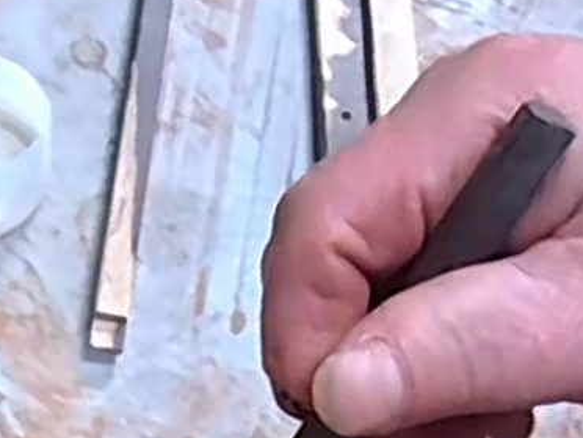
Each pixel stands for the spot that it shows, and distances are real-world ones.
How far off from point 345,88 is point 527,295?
0.554m

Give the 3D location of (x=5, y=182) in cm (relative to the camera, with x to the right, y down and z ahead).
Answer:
(-16.3, -2.1, 62.5)

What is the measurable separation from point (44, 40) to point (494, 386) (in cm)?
60.3

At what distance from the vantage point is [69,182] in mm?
696

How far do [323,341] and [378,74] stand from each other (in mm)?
566

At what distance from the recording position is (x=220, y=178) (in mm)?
712

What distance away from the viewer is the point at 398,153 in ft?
0.653

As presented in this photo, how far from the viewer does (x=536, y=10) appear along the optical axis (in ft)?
2.659

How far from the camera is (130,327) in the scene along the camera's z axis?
658mm

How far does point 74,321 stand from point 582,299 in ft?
1.633

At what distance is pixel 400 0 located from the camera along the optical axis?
2.589 feet

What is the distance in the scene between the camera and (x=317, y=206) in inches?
7.82

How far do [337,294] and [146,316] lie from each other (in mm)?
475

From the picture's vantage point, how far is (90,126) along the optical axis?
714 millimetres

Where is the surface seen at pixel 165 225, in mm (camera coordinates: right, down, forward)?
(-79, 4, 693)

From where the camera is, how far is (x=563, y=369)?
0.632 ft

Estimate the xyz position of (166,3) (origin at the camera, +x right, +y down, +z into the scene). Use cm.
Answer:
(-8.2, -13.9, 73.3)

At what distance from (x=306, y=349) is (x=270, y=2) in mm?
604
